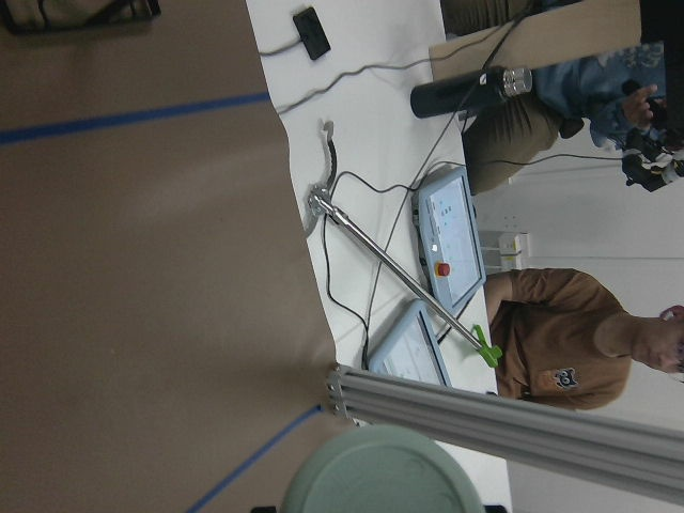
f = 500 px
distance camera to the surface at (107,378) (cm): 44.5
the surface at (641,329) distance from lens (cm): 132.8
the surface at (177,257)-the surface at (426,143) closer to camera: surface at (177,257)
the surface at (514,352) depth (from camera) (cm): 159.1
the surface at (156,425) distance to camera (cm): 49.3
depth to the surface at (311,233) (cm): 82.8
